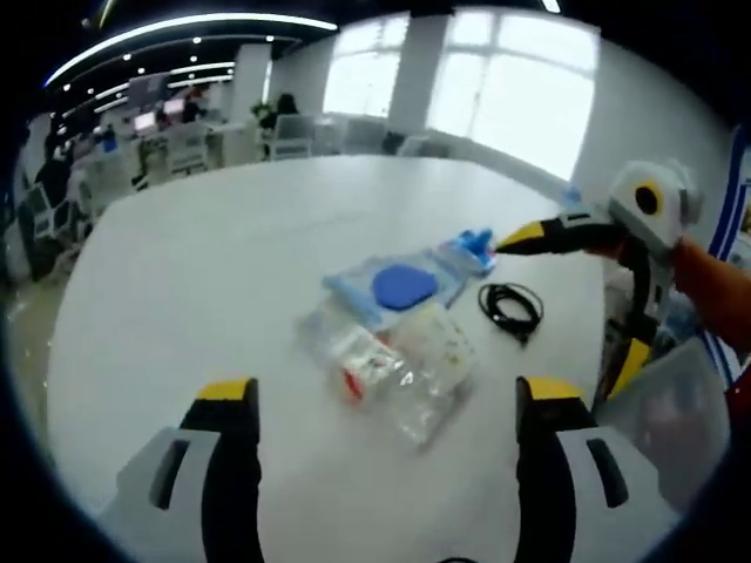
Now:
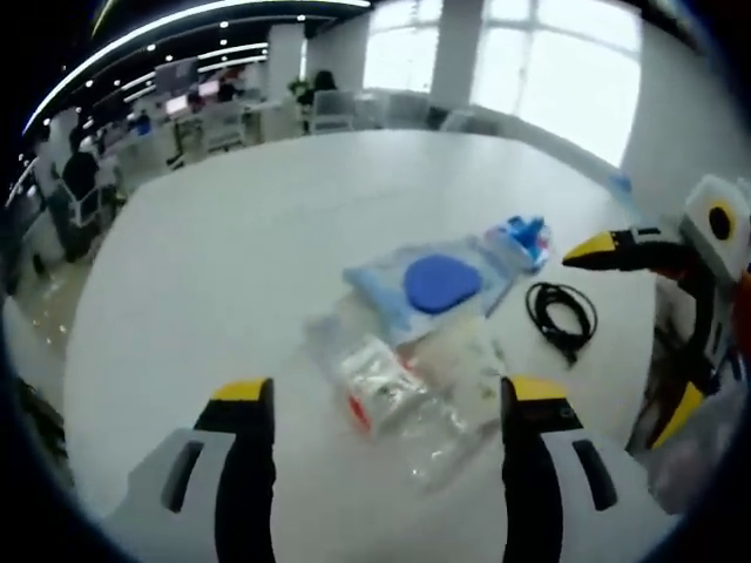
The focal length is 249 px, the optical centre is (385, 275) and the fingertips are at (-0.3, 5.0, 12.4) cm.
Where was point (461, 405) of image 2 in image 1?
[434, 372]
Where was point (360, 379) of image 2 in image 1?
[351, 356]
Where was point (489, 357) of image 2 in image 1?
[450, 332]
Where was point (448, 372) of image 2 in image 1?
[419, 348]
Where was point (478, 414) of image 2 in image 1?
[448, 378]
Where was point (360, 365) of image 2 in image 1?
[349, 346]
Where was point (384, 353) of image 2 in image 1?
[366, 336]
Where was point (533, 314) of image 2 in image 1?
[485, 308]
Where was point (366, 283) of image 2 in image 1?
[343, 287]
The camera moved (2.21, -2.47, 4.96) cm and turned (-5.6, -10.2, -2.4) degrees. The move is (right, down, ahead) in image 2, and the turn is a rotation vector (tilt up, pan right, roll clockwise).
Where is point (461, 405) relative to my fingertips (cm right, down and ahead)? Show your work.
Match in image 1: (434, 372)
Lens distortion: too large to triangulate
Depth by eye ≈ 15.8 cm
Right of the camera ≈ 5.5 cm
Down from the camera ≈ 9.4 cm
Offset = (right, down, depth) - fingertips = (5.5, 9.4, 15.8) - (-0.3, 5.0, 12.4) = (5.8, 4.4, 3.4) cm
Between the fingers? no
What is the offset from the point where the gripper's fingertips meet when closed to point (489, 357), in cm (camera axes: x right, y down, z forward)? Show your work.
Match in image 1: (450, 332)
Lens distortion: too large to triangulate
Depth by eye ≈ 16.8 cm
Right of the camera ≈ 7.8 cm
Down from the camera ≈ 6.1 cm
Offset = (right, down, depth) - fingertips = (7.8, 6.1, 16.8) - (-0.3, 5.0, 12.4) = (8.1, 1.1, 4.4) cm
Between the fingers? no
